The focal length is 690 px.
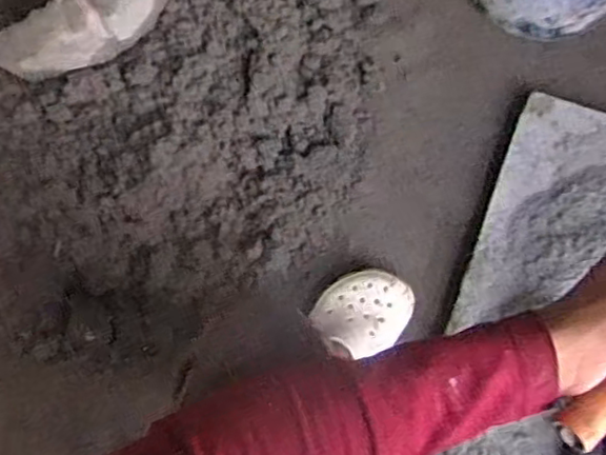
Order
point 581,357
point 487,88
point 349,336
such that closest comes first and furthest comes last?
point 581,357 → point 349,336 → point 487,88

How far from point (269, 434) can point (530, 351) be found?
0.480 feet

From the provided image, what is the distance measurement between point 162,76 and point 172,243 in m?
0.218

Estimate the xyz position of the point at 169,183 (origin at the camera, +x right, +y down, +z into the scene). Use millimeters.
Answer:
(-170, -57, 899)

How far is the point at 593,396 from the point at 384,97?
0.684 meters

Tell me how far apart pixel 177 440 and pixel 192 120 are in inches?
23.49

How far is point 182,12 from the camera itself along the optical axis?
0.934 meters

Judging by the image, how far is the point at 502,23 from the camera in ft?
3.311

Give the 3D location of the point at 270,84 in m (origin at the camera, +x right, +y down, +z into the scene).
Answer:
(-0.043, -0.195, 0.940)

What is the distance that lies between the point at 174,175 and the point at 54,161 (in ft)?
0.466

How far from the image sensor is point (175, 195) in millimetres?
906

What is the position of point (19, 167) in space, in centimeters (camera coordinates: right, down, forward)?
(-34.2, -7.3, 86.6)

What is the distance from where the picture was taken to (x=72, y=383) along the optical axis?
0.904 meters

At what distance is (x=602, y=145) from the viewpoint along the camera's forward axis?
910mm

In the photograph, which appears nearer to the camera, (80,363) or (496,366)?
(496,366)

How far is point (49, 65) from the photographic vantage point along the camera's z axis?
0.814m

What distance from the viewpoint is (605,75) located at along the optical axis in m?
1.013

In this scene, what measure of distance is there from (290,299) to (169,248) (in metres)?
0.171

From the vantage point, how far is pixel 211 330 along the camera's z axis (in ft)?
3.002

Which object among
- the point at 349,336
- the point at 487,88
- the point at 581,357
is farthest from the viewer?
the point at 487,88

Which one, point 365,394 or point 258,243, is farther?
point 258,243

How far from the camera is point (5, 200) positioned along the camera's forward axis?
885 mm

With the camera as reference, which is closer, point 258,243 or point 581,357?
point 581,357
